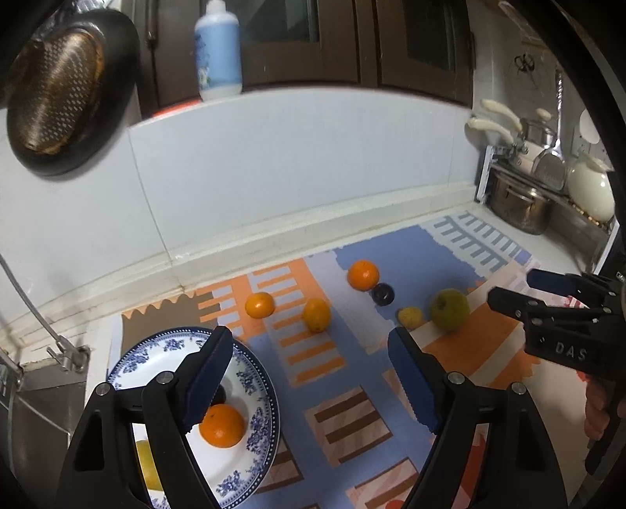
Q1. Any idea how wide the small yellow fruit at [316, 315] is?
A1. 0.03 metres.

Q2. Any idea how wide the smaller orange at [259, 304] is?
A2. 0.04 metres.

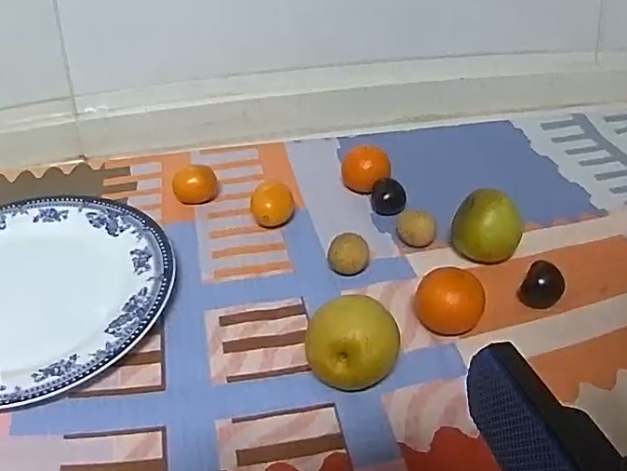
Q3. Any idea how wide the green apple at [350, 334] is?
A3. 0.05 metres.

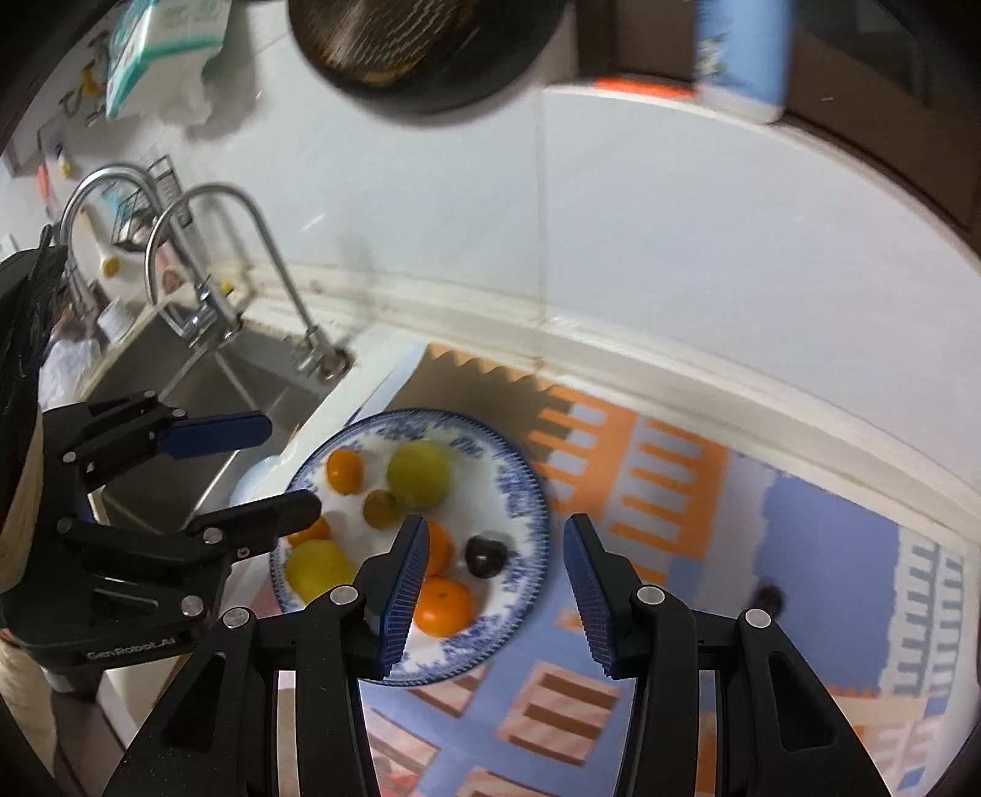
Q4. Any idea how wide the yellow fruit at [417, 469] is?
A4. 0.04 metres.

